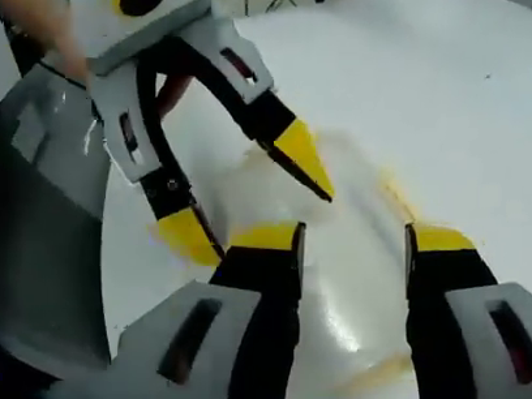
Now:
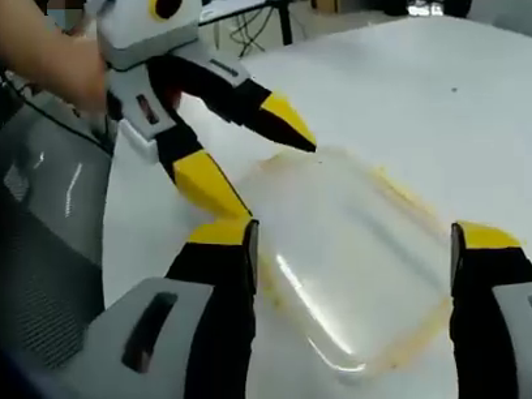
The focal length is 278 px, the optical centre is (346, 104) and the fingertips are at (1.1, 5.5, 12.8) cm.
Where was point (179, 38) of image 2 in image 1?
[178, 18]
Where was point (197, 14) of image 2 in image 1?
out of view
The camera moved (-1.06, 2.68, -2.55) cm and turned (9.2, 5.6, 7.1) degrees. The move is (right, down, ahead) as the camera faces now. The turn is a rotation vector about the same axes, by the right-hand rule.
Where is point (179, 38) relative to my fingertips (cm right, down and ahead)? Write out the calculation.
In image 1: (178, 18)
Lens distortion: too large to triangulate
Depth ≈ 17.5 cm
Right of the camera ≈ -12.4 cm
Down from the camera ≈ -4.9 cm
Offset = (right, down, depth) − fingertips = (-12.4, -4.9, 17.5) − (1.1, 5.5, 12.8) = (-13.5, -10.4, 4.7) cm
If I closed now, would that point be between the fingertips? no
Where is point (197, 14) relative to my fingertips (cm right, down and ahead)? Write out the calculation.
In image 1: out of view, so can't triangulate
Depth ≈ 17.7 cm
Right of the camera ≈ -11.0 cm
Down from the camera ≈ -6.7 cm
Offset = (right, down, depth) − fingertips = (-11.0, -6.7, 17.7) − (1.1, 5.5, 12.8) = (-12.1, -12.2, 4.9) cm
If I closed now, would that point be between the fingertips? no
